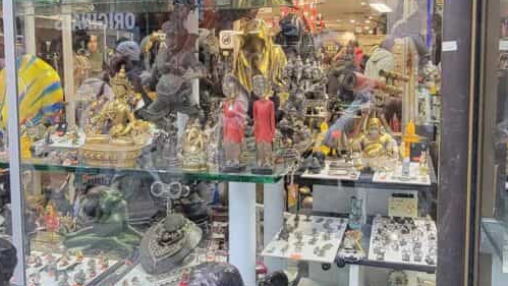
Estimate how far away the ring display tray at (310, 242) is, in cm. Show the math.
Endpoints: (266, 245), (338, 254)
Actual span ≈ 20.8 cm
Span in the image = √((338 - 266)² + (254 - 245)²) = 73 px
Focal length ≈ 430 px
Distance from the camera = focal length × actual span / span in the image = 430 × 20.8 / 73 = 122.5 cm
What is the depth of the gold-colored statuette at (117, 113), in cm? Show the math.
Endpoints: (120, 70), (120, 167)
Actual span ≈ 28.7 cm
Span in the image = 167 - 70 = 97 px
Distance from the camera = focal length × actual span / span in the image = 430 × 28.7 / 97 = 127.2 cm
